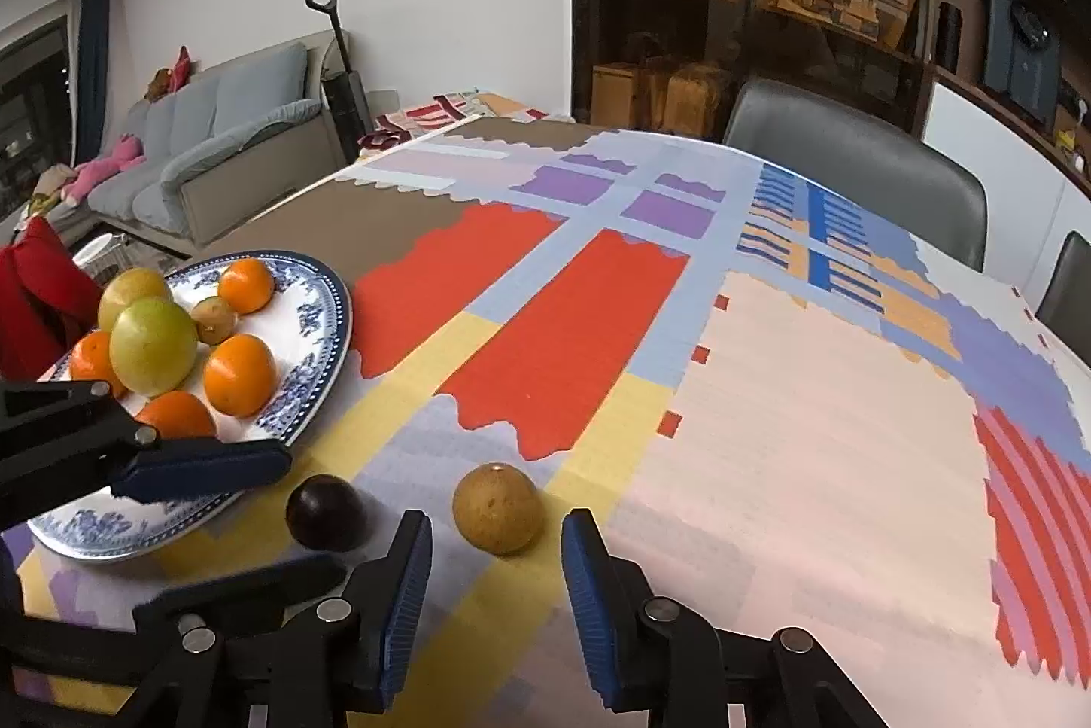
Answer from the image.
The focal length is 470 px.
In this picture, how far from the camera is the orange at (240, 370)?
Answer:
The orange at (240, 370) sits about 6.6 inches away.
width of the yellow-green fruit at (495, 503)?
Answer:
1.1 inches or so.
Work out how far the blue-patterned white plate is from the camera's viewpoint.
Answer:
Depth: 8.5 inches.
